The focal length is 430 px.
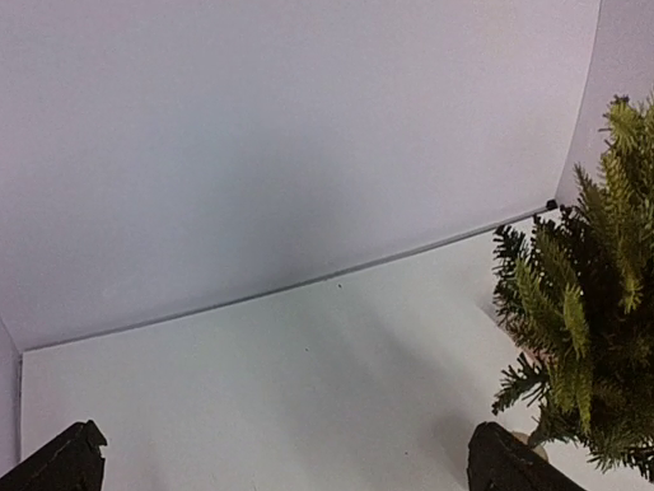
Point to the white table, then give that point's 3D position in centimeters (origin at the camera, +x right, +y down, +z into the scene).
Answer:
[275, 365], at (-6.4, 15.4, 53.8)

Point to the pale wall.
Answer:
(250, 98)

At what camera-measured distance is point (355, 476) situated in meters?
0.417

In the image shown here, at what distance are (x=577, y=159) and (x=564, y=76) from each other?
8.56 inches

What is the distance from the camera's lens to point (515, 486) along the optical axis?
2.94 inches

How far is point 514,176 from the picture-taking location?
2.763 feet

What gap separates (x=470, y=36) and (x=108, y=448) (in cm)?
74.9

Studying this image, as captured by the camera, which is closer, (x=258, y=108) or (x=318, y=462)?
(x=318, y=462)

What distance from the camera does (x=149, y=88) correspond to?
42.8 cm

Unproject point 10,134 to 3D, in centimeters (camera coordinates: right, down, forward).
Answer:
(-34.0, -11.9, 37.0)

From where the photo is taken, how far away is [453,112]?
2.183 feet

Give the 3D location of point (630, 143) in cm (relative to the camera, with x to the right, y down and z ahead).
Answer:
(15.5, -5.0, 18.0)

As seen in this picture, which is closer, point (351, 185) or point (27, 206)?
point (27, 206)

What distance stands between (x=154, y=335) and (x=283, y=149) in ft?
1.016

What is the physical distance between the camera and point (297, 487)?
1.316ft

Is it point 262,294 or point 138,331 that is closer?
point 138,331

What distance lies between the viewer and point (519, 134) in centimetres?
78.2

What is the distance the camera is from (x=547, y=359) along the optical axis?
22.8cm

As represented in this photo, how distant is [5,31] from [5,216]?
0.712 feet
